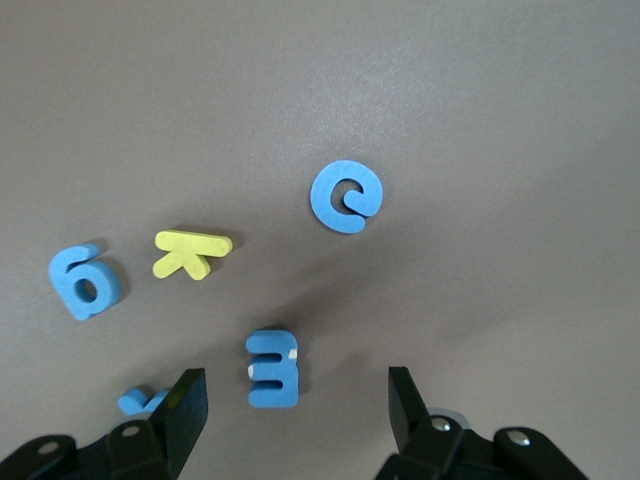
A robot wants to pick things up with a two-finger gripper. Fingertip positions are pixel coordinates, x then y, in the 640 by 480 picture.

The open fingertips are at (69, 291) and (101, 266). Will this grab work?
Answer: No

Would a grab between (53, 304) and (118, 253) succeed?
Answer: Yes

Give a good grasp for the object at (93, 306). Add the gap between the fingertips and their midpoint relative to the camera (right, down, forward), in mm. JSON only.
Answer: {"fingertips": [[45, 301], [129, 257]], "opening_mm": 47, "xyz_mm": [-110, 18, 180]}

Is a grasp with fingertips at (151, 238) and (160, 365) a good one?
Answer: No

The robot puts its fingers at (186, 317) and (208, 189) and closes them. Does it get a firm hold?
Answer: Yes

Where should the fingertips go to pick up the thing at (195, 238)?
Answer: [[132, 276], [257, 233]]

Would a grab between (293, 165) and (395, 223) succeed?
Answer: Yes

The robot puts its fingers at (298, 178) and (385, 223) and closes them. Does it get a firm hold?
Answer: Yes

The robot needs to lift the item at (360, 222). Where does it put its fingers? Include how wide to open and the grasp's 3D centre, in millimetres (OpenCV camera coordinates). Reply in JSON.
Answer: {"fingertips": [[325, 251], [364, 138]], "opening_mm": 54, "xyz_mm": [10, -21, 176]}

